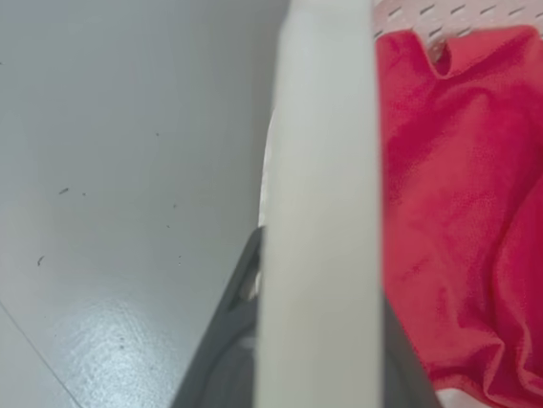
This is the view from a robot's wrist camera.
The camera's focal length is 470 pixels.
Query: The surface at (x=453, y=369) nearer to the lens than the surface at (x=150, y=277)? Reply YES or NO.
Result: YES
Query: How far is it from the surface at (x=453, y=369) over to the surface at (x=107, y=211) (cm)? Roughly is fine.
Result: 15 cm
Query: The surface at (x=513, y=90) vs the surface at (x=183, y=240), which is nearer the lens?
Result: the surface at (x=513, y=90)
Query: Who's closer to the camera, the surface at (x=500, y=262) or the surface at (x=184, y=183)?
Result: the surface at (x=500, y=262)
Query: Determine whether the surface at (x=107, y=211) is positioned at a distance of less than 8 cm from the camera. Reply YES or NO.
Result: NO
